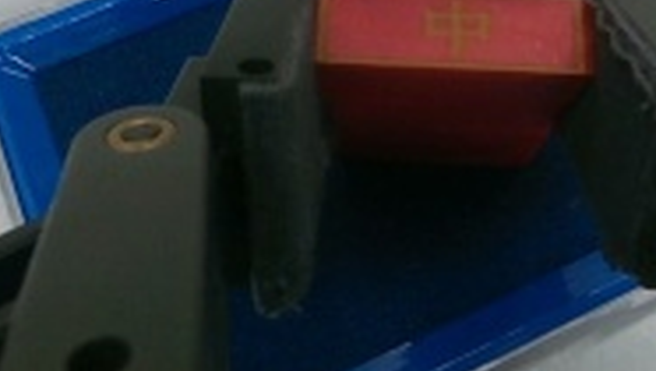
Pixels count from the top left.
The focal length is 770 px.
Prompt: i need the depth for the spot at [604, 333]
Give it in cm. A rough figure will do.
Response: 13cm

Prompt: Give the depth of the spot at [361, 302] relative to the camera. Give it in cm. A rough figure will do.
Response: 12cm

Prompt: Between the spot at [37, 44] and the spot at [255, 111], which is at greater depth?
Response: the spot at [37, 44]

Prompt: What's the spatial distance between the spot at [594, 319] and the spot at [262, 348]? Give it in cm. A rough figure will do.
Response: 6cm

